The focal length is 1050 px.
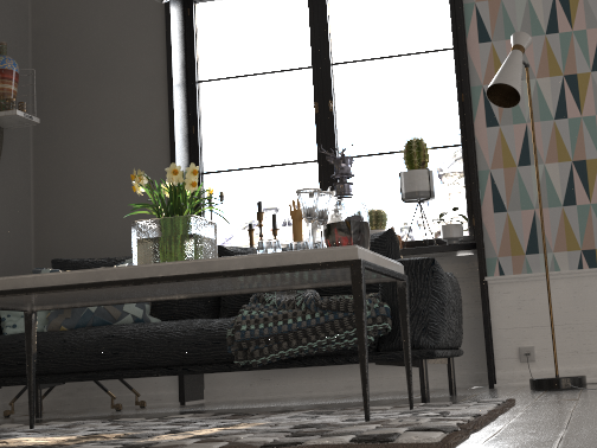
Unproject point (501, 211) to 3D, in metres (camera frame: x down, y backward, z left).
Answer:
(-0.07, -5.78, -1.13)

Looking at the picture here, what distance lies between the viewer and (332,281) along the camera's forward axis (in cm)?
356

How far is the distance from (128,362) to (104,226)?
213 centimetres

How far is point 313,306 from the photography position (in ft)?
14.0

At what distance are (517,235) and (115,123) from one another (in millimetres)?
2544

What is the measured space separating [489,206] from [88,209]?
2.45 meters

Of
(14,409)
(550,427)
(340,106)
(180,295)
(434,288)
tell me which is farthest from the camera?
(340,106)

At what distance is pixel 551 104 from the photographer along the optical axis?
5.77 m

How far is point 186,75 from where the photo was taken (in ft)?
21.7

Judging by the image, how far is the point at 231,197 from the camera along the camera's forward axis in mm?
39346

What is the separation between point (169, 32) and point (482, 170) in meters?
2.10

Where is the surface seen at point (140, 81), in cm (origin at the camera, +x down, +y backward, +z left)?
(-88, -648, 97)

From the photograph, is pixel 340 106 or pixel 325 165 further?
pixel 340 106

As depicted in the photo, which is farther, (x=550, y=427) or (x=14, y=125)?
(x=14, y=125)

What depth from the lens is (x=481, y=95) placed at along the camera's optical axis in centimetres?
588

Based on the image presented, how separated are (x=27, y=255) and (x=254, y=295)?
2364mm

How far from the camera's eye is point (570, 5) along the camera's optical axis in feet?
19.0

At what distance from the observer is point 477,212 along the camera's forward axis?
227 inches

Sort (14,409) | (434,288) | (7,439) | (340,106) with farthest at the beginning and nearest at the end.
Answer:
(340,106), (14,409), (434,288), (7,439)

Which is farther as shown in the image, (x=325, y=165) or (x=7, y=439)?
(x=325, y=165)

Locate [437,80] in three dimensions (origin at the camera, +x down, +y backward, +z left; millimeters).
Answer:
(-5221, -37650, -5049)

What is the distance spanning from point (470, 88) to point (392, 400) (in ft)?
6.50

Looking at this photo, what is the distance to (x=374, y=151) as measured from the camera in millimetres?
37993
